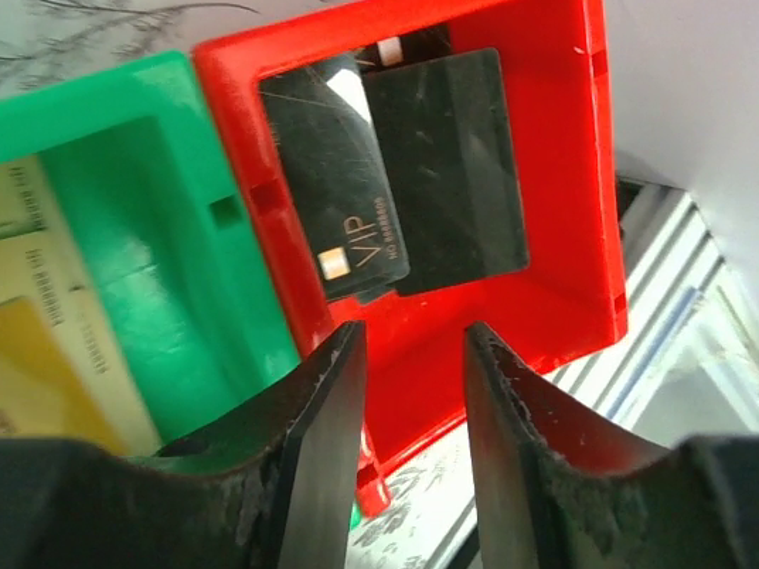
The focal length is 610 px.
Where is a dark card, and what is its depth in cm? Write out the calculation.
Pixel: (438, 99)
Endpoints: (430, 60), (464, 282)
Size in the image = sqrt((464 - 430)^2 + (282 - 60)^2) = 225 px
Actual size: about 8.3 cm
Distance from the camera = focal length * actual size / size in the image = 610 * 8.3 / 225 = 22.5 cm
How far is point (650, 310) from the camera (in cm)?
38.0
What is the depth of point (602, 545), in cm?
4.8
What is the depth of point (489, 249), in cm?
23.3
